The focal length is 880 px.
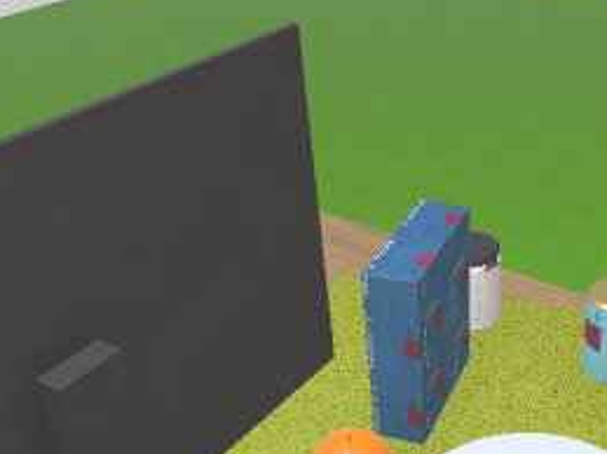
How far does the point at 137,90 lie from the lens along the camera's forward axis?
0.662 metres

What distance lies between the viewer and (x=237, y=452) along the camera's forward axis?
96.0 cm

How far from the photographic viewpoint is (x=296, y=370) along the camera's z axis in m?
0.901

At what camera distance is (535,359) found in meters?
1.039

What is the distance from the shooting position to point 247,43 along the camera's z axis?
738 mm

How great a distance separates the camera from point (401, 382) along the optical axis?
90.2cm

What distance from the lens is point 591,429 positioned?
920mm

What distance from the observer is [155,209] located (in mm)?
702
